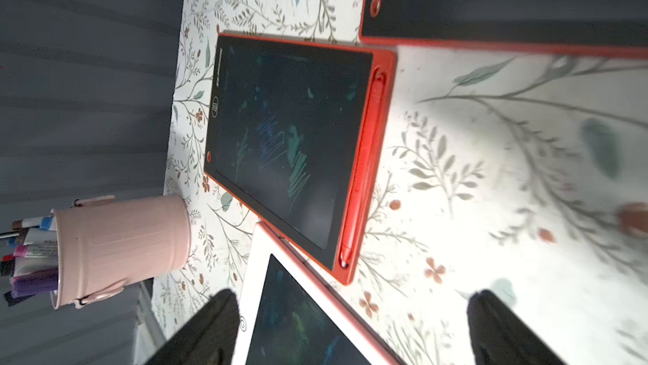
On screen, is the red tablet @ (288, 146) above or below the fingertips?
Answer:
Above
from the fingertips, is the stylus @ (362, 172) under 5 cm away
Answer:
No
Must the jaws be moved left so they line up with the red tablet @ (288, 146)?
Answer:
Yes
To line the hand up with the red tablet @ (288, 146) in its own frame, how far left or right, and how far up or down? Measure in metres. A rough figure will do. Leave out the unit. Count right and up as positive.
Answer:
-0.06, -0.02
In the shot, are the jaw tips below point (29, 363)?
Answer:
No
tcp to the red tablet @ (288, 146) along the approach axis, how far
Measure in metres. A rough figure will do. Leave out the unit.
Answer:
0.14
